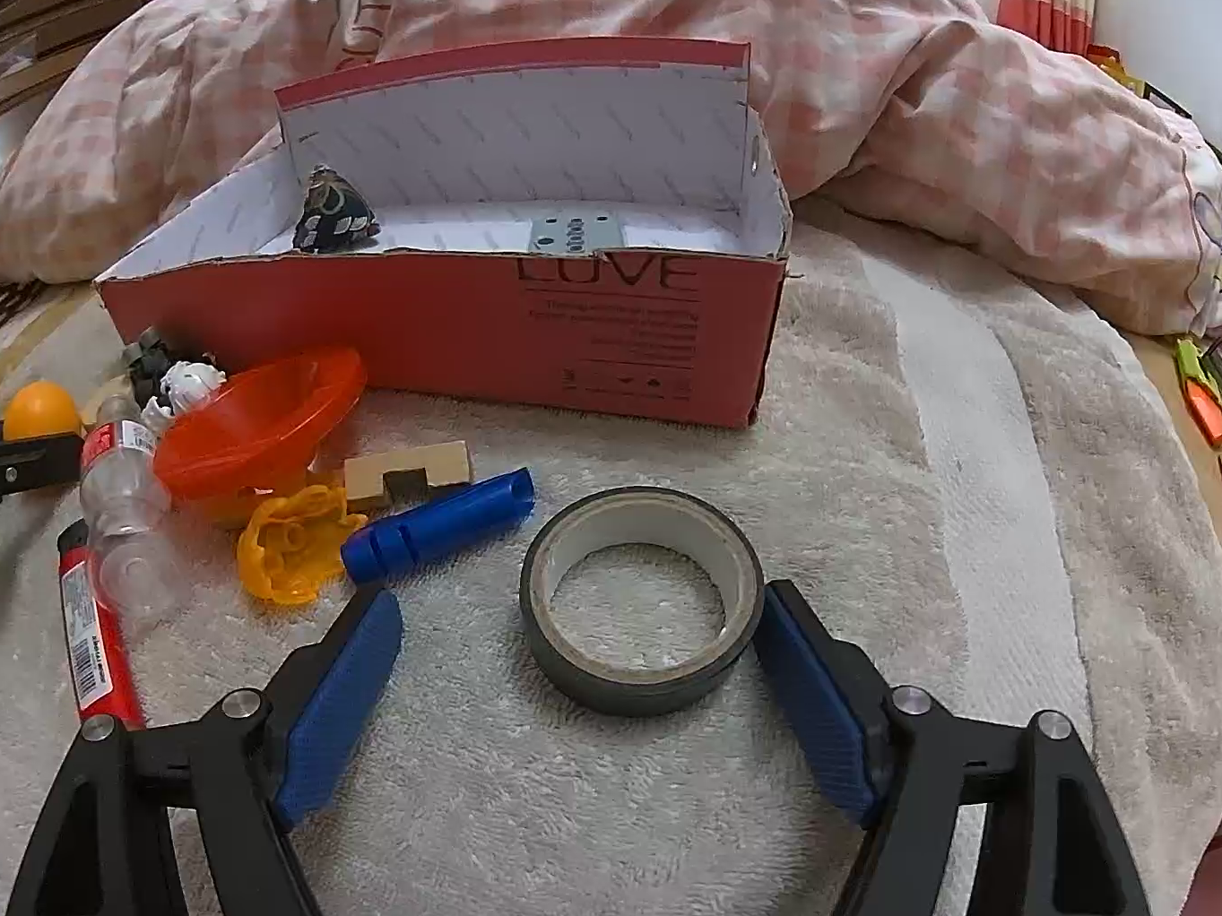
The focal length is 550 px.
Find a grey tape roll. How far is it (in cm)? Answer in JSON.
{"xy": [683, 523], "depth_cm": 11.9}
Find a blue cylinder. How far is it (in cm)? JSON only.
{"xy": [429, 531], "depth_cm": 12.1}
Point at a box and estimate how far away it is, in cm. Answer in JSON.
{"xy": [584, 212], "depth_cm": 24.2}
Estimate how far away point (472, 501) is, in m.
0.125
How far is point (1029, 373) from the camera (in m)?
0.153
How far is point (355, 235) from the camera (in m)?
0.248
